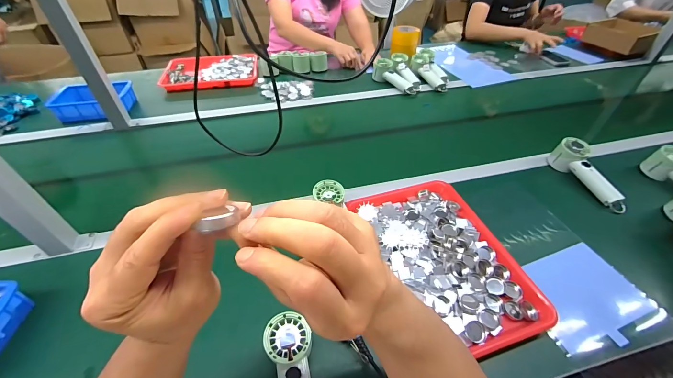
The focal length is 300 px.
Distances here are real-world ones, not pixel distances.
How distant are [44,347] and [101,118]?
70.1 cm

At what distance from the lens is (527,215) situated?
66.4 cm

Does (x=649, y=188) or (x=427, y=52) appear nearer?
(x=649, y=188)

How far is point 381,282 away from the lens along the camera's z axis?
0.186 metres

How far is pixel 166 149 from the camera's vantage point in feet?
3.275

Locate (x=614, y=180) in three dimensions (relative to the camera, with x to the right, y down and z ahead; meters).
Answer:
(0.762, -0.023, 0.813)

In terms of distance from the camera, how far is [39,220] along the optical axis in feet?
1.671

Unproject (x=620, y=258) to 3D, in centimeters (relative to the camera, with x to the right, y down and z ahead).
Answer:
(58.8, 14.3, 61.4)

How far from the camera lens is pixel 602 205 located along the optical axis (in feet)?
2.150

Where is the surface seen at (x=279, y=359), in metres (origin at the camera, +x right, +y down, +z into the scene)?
(-0.075, 0.222, 0.387)

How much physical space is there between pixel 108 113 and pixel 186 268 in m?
0.889

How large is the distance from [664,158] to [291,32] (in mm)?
1247

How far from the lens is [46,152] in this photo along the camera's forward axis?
0.845 metres

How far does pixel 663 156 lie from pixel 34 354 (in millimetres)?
1297

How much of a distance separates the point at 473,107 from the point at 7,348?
219.7 centimetres

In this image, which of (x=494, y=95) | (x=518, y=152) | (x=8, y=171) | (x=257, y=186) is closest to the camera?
(x=8, y=171)

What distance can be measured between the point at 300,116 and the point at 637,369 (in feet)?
4.489

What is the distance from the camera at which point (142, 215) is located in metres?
0.188

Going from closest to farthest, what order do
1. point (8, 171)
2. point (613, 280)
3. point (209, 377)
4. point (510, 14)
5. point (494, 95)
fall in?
point (209, 377), point (8, 171), point (613, 280), point (510, 14), point (494, 95)

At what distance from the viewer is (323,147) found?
44.18 inches

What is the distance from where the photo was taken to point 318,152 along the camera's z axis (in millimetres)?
1128

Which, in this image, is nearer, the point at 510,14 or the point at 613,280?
the point at 613,280

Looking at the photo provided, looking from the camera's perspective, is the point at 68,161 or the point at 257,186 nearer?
the point at 68,161
